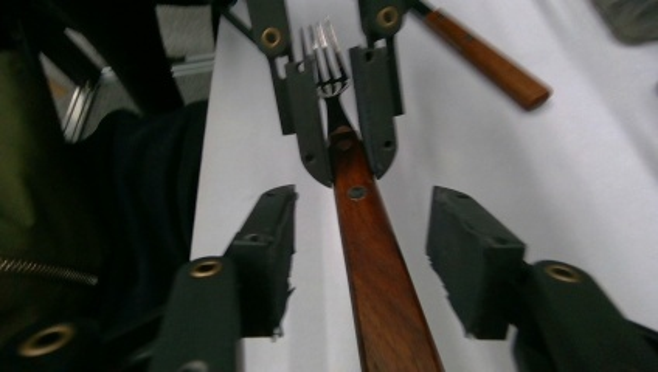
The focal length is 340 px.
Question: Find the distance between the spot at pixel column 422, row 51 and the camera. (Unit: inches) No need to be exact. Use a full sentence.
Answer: The z-distance from the camera to the spot at pixel column 422, row 51 is 9 inches.

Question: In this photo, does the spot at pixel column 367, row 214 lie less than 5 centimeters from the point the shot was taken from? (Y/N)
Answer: N.

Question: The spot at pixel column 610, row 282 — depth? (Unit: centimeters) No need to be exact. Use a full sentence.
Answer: Measured from the camera, the spot at pixel column 610, row 282 is 15 centimeters away.

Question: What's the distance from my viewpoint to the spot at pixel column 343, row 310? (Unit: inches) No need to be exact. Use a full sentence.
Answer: The spot at pixel column 343, row 310 appears at a camera distance of 6 inches.

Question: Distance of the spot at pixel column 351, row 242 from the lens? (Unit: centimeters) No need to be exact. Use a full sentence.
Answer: The estimated depth of the spot at pixel column 351, row 242 from the camera is 9 centimeters.

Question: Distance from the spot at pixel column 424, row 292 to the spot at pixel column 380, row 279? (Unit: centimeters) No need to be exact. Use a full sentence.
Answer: Going straight from the spot at pixel column 380, row 279 to the spot at pixel column 424, row 292 covers 8 centimeters.

